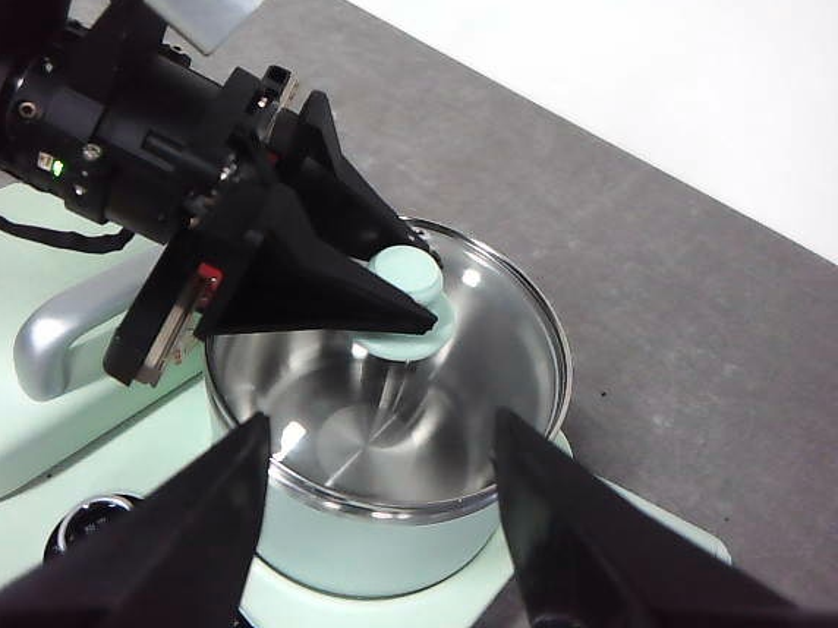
Q: How far left/right, up/down and in/out from the fingertips is the steamer located at 342,542? I need it in centimetres.
A: left: 1.6, down: 11.6, forward: 9.6
